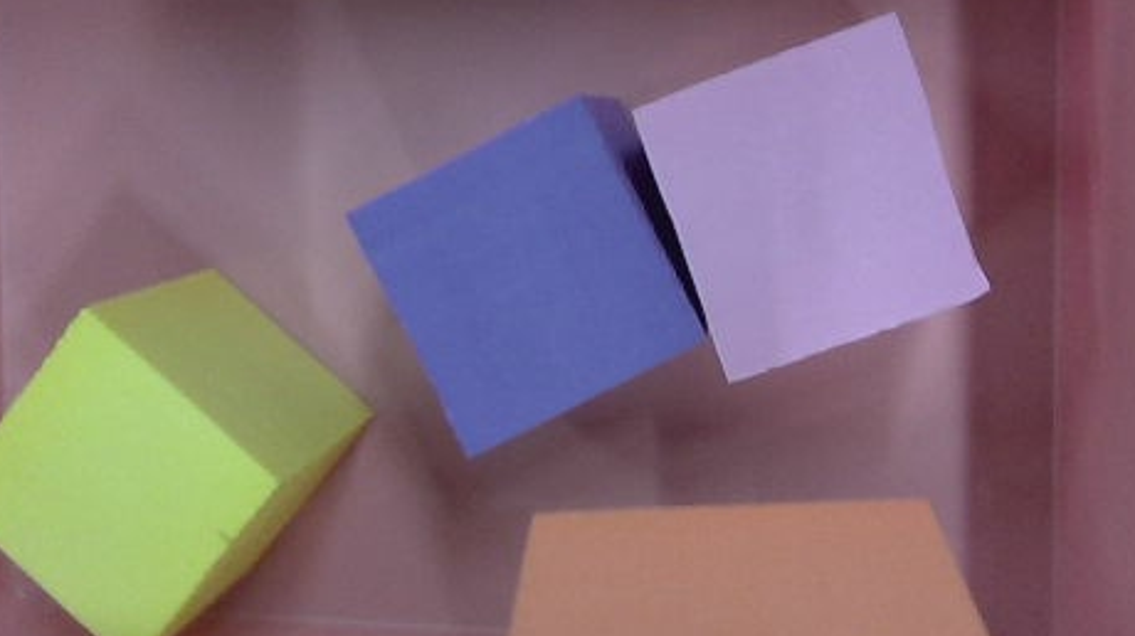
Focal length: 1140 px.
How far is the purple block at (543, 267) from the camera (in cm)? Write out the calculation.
Actual span: about 6.3 cm
Endpoints: (411, 333), (660, 209)
Apparent span = sqrt((660 - 411)^2 + (333 - 209)^2) = 278 px
Distance = focal length * actual span / apparent span = 1140 * 6.3 / 278 = 25.8 cm
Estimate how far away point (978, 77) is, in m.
0.300
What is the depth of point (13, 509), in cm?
27.2
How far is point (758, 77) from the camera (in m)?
0.247
